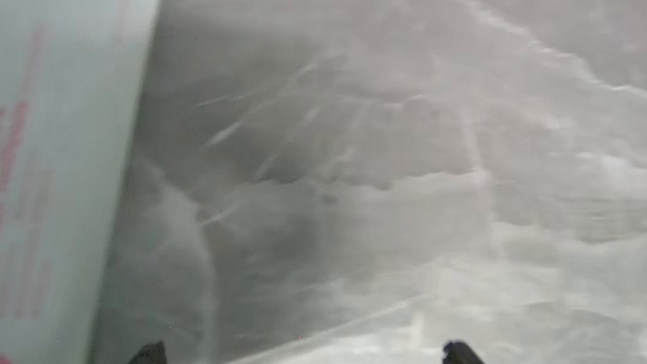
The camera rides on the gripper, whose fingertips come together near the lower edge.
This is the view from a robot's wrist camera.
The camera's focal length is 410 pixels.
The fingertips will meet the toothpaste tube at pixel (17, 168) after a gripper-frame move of 80 mm left, 29 mm up and 32 mm forward.
